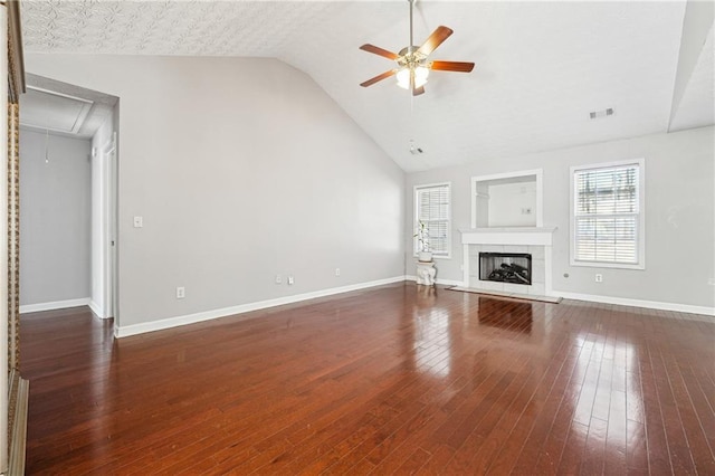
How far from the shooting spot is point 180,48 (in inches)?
139

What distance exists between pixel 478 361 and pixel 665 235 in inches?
161

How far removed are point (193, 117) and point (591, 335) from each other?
5300 millimetres

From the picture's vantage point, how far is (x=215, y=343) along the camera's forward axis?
3193 millimetres

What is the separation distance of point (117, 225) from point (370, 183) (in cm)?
443

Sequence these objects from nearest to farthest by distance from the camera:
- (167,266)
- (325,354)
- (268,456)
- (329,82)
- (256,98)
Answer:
(268,456)
(325,354)
(167,266)
(256,98)
(329,82)

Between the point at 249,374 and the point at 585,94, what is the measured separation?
5.40m

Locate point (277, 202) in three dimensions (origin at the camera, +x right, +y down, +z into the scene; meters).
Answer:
(-1.22, -0.54, 4.81)

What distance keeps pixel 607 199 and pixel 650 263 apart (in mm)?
1142

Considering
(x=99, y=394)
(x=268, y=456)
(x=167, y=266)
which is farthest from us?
(x=167, y=266)

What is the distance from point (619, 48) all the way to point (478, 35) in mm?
1573

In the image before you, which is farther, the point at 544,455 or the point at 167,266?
the point at 167,266

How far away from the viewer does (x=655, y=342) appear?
3279mm

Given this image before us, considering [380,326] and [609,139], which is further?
[609,139]

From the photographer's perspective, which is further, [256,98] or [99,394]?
[256,98]

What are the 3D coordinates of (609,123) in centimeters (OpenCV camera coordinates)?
(380, -173, 475)

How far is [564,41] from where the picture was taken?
146 inches

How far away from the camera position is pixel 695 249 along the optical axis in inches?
174

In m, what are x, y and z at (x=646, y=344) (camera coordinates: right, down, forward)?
(2.95, 1.09, 3.22)

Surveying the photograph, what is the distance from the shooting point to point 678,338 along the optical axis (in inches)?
134

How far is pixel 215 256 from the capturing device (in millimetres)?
4098

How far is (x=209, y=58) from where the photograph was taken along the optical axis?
13.1 ft

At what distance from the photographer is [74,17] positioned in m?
2.54
